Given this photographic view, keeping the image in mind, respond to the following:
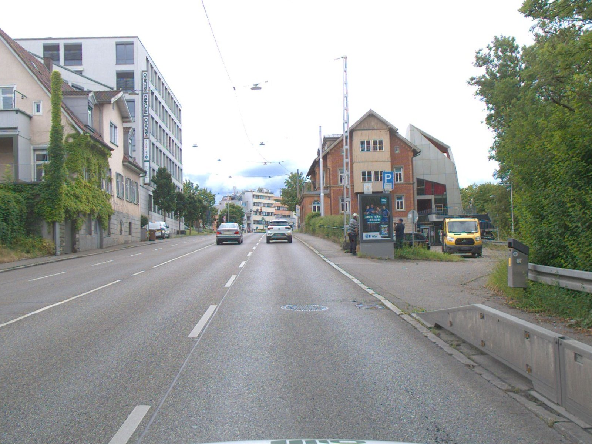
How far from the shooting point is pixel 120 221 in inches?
1788

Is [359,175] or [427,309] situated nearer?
[427,309]

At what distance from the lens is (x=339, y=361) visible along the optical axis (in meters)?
6.55

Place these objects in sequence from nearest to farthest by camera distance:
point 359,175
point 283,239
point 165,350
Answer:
1. point 165,350
2. point 283,239
3. point 359,175

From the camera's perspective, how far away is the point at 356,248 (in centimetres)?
2574

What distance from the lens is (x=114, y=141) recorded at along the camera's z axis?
44628 millimetres

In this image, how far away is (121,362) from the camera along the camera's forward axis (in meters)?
6.51

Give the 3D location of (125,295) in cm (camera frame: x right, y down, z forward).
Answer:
(-354, 146, 1236)

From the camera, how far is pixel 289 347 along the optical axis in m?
7.28

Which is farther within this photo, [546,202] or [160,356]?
[546,202]

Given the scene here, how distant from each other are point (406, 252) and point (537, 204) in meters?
14.5

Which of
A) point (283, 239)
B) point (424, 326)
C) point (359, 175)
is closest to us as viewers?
point (424, 326)

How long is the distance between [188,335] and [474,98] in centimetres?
5234

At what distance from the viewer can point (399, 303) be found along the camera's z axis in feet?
36.7

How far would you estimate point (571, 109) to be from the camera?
9886mm

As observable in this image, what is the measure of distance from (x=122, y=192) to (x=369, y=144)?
35.8 m

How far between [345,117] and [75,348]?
23.1 meters

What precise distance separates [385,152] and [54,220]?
47.7 metres

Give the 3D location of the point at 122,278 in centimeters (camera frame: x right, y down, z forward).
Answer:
(-482, 148, 1652)

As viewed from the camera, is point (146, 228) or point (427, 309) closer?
point (427, 309)

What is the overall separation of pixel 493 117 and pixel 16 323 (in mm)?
46278

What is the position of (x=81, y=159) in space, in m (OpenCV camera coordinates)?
(-13.11, -3.66, 36.29)

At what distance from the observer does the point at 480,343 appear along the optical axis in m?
7.02
